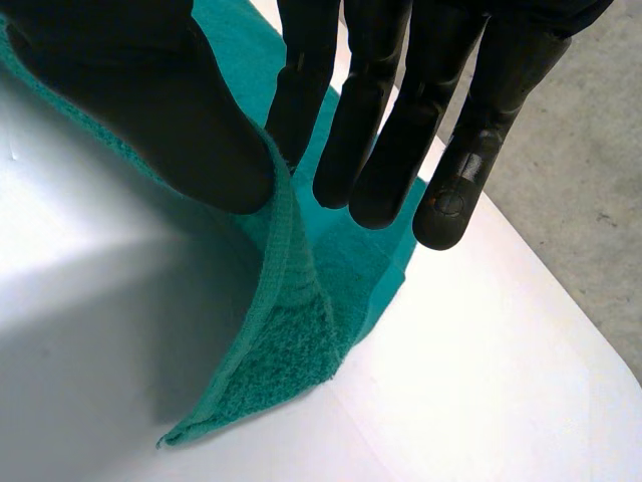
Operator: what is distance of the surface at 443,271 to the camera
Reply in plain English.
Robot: Looking through the camera, the surface at 443,271 is about 0.368 meters away.
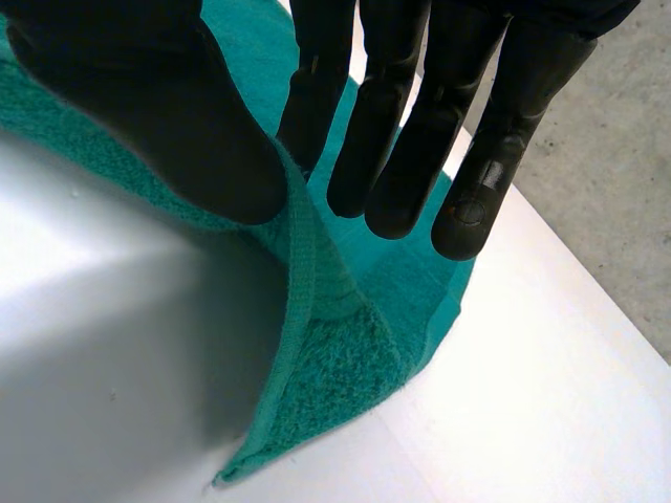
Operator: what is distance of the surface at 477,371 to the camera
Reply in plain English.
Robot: Looking through the camera, the surface at 477,371 is about 0.277 meters away.
